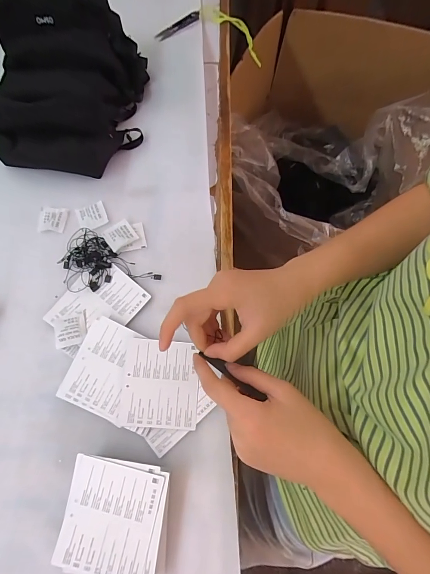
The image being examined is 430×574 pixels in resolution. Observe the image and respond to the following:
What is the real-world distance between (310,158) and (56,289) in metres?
0.94

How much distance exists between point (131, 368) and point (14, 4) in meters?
0.53

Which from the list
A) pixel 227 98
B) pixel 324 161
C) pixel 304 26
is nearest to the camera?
pixel 227 98

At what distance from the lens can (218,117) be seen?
1.736 feet

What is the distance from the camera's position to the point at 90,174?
0.47 meters

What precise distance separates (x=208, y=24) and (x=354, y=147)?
698 millimetres

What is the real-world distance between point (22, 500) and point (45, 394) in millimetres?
114

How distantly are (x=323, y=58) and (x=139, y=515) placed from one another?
46.20 inches

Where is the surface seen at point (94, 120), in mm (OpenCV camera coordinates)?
(-178, -243, 456)

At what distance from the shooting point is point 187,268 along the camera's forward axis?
0.44 m

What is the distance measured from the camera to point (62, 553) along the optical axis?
296mm

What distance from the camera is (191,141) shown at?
511 millimetres

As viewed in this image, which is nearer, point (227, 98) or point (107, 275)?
point (107, 275)

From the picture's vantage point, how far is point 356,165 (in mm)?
1134

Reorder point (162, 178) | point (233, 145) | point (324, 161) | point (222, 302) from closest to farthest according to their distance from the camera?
point (222, 302), point (162, 178), point (233, 145), point (324, 161)

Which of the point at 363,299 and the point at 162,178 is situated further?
the point at 162,178

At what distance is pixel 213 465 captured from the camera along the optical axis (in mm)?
355

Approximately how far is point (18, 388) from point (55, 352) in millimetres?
58

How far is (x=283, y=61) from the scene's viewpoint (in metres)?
0.95

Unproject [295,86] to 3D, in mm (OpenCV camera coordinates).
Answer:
(247, -632, 1038)

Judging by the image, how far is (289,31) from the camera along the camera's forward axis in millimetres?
884

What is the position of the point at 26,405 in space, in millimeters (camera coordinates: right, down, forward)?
(-230, 144, 363)

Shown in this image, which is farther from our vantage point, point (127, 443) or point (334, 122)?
point (334, 122)
